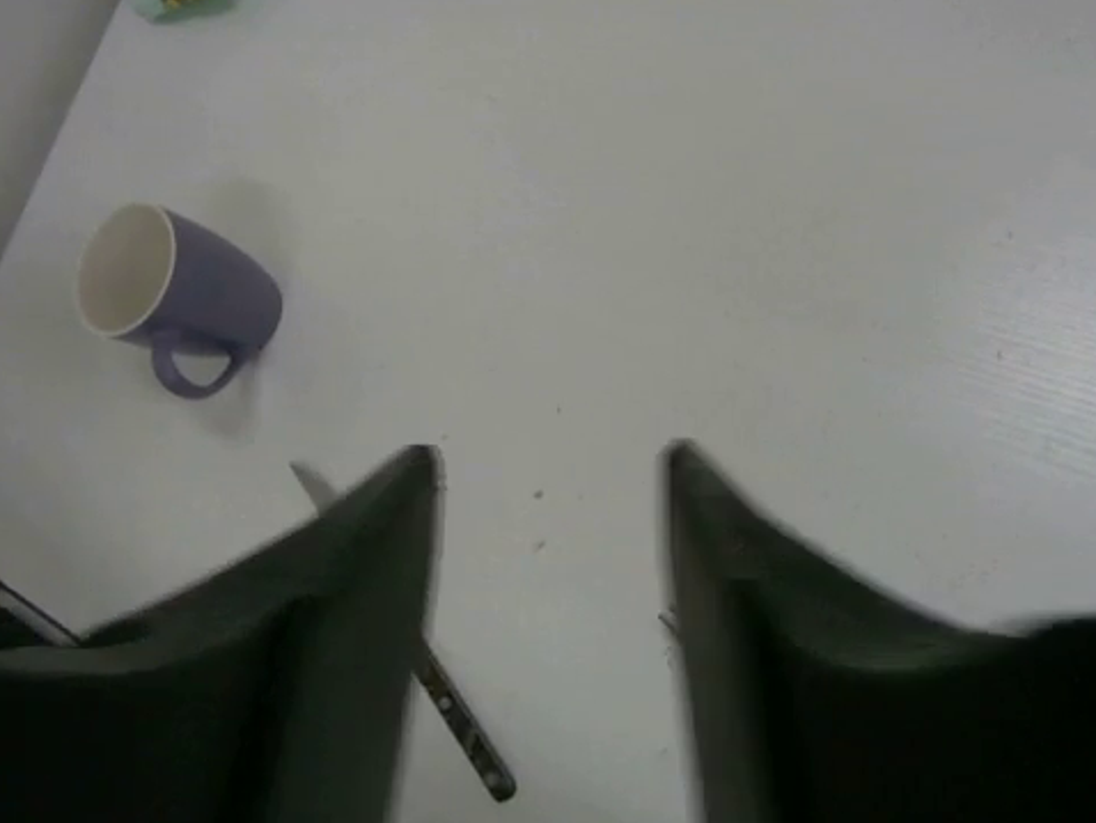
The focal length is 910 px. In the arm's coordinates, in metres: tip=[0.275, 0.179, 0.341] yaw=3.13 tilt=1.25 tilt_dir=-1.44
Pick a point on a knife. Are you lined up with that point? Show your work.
Knife: at (459, 714)
Going straight down, the gripper lands at: (840, 592)
Gap right in the image ≈ -0.201 m
Gap up in the image ≈ -0.054 m
Image right, in the arm's axes = (cos(yaw), sin(yaw)) = (cos(3.13), sin(3.13)) = (-1.000, 0.012)
Image up, in the arm's axes = (-sin(yaw), cos(yaw)) = (-0.012, -1.000)
Move = gap right × image right + gap up × image up = -0.201 × (-1.000, 0.012) + (-0.054) × (-0.012, -1.000) = (0.202, 0.052) m
Goal = tip + move = (0.275, 0.179) + (0.202, 0.052) = (0.477, 0.231) m
Distance to move = √(0.202² + 0.052²) = 0.209 m
Lined up (within 0.02 m)? 0.209 ≥ 0.02, so no
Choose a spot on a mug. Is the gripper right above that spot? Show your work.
Mug: at (173, 294)
Going straight down, the gripper lands at: (840, 592)
Gap right in the image ≈ -0.330 m
Gap up in the image ≈ 0.165 m
Image right, in the arm's axes = (cos(yaw), sin(yaw)) = (cos(3.13), sin(3.13)) = (-1.000, 0.012)
Image up, in the arm's axes = (-sin(yaw), cos(yaw)) = (-0.012, -1.000)
Move = gap right × image right + gap up × image up = -0.330 × (-1.000, 0.012) + 0.165 × (-0.012, -1.000) = (0.328, -0.169) m
Goal = tip + move = (0.275, 0.179) + (0.328, -0.169) = (0.603, 0.010) m
Distance to move = √(0.328² + (-0.169)²) = 0.369 m
Lined up (within 0.02 m)? 0.369 ≥ 0.02, so no
